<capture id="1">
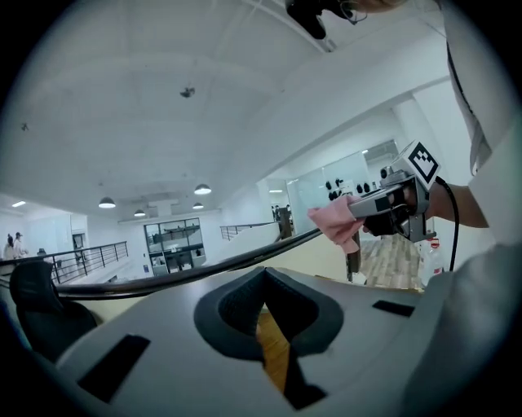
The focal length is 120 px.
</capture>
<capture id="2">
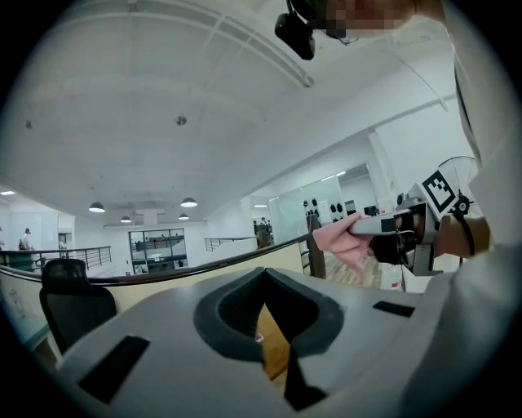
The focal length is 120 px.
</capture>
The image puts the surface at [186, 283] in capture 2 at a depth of 0.6 m.
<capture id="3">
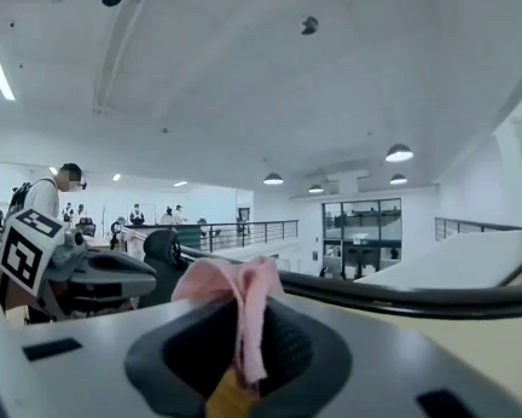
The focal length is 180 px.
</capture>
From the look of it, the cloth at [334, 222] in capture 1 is 0.2 m from the camera.
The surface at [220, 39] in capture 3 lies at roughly 1.9 m from the camera.
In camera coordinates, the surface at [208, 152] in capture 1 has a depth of 3.6 m.
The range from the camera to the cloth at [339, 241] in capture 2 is 0.2 m.
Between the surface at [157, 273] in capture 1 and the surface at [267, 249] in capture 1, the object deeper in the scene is the surface at [157, 273] in capture 1.
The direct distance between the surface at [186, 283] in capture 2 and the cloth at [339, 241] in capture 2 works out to 0.9 m.
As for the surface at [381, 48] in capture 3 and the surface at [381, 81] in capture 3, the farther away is the surface at [381, 81] in capture 3.
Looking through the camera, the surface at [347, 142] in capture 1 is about 2.8 m away.
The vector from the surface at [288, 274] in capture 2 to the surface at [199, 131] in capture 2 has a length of 3.4 m.
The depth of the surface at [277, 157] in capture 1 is 2.5 m.
